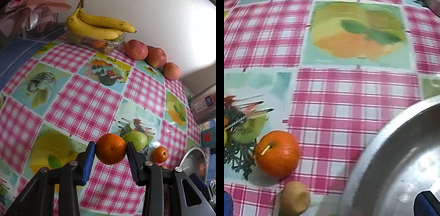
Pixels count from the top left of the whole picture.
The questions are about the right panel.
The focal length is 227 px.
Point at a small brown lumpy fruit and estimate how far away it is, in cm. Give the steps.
Location: (294, 199)
Opposite edges: (279, 201), (310, 198)
Span in the image = √((310 − 279)² + (201 − 198)²) = 31 px
Real span ≈ 2.3 cm
Depth = focal length × real span ÷ span in the image = 227 × 2.3 ÷ 31 = 16.8 cm
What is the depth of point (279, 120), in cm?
20.8
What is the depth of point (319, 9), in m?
0.27
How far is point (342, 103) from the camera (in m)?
0.21
